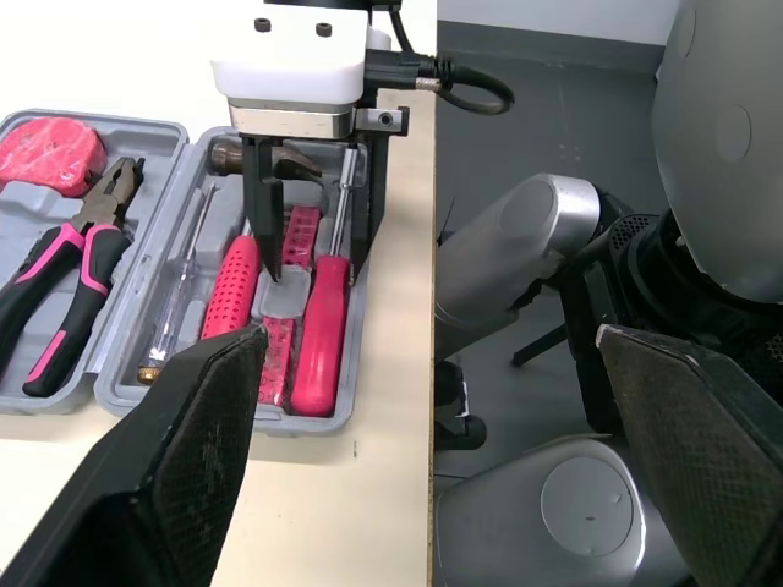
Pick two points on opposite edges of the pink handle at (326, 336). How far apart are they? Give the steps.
True span ≈ 2.0 cm
Endpoints: (303, 333), (343, 339)
Apparent span = √((343 - 303)² + (339 - 333)²) = 40 px
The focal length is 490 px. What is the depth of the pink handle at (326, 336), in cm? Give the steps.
Depth = focal length × true span / apparent span = 490 × 2.0 / 40 = 24.5 cm
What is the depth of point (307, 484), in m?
0.223
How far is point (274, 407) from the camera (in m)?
0.222
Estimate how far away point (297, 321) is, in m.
0.253
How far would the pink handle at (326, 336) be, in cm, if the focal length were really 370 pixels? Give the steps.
Depth = focal length × true span / apparent span = 370 × 2.0 / 40 = 18.5 cm
